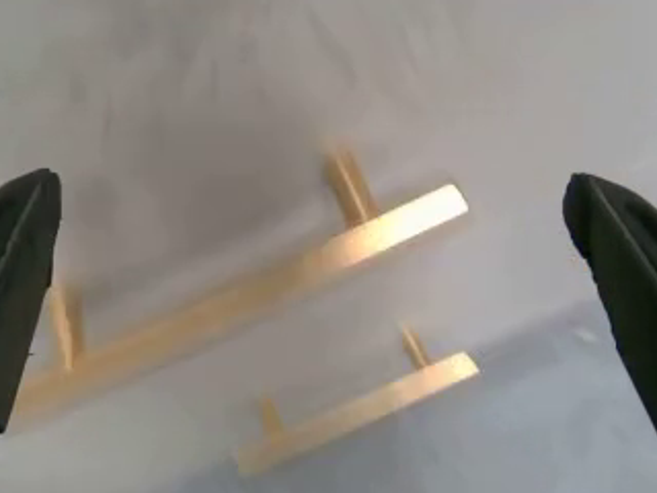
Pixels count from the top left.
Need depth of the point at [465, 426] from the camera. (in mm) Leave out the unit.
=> 578
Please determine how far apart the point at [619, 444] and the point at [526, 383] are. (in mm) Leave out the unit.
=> 79
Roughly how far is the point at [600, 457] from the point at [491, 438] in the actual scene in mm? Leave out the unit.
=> 81
